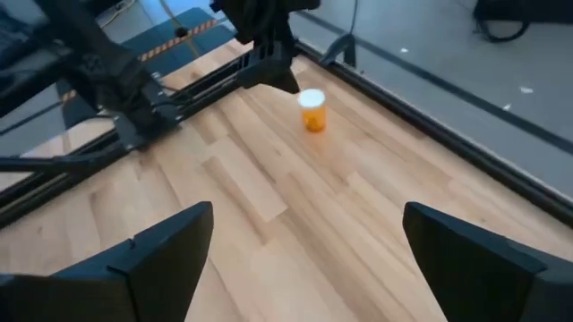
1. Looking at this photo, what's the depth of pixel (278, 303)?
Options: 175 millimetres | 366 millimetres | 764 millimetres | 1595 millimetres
366 millimetres
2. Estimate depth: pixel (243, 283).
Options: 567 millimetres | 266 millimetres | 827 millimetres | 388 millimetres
388 millimetres
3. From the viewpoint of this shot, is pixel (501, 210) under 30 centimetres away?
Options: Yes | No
No
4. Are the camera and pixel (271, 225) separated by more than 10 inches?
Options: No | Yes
Yes
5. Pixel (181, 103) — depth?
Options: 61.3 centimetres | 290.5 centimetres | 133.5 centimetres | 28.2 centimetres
61.3 centimetres
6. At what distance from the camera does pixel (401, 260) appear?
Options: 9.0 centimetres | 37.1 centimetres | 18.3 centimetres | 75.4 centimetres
37.1 centimetres
